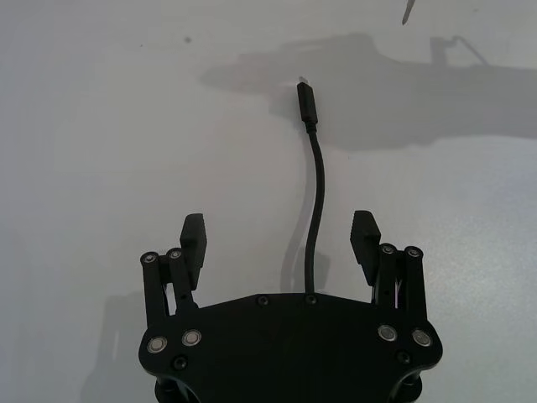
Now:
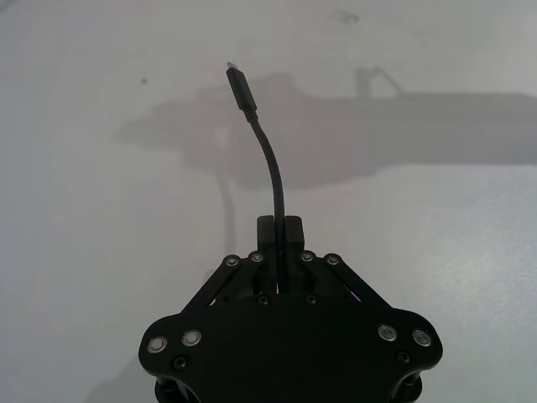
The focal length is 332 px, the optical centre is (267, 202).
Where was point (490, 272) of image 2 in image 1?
out of view
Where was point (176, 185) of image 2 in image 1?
[218, 146]
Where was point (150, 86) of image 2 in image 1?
[194, 45]
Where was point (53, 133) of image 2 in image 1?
[94, 86]
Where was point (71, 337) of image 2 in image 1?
[107, 287]
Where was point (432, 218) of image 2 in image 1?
[481, 198]
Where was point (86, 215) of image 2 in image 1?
[125, 169]
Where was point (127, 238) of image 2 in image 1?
[166, 194]
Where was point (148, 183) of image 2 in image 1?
[189, 142]
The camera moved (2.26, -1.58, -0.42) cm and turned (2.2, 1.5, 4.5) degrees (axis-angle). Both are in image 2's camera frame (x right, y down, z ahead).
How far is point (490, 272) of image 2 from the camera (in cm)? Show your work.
In image 1: out of view, so can't triangulate
Depth by eye: about 20.1 cm
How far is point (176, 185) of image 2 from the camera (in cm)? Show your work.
In image 1: (218, 146)
Lens distortion: small
Corrected for the turn = (218, 146) rotated by (-2.2, -1.5, -4.5) degrees = (206, 163)
Shift in x = 206 - 176 = 30 px
Pixels from centre = 206 - 267 = -61 px
Depth = (focal length * move right - pixels from centre * move ahead) / shift = (332 * 2.26 - (-61) * (-0.42)) / 30 = (750.32 - 25.62) / 30 = 724.7 / 30 = 24.2 cm
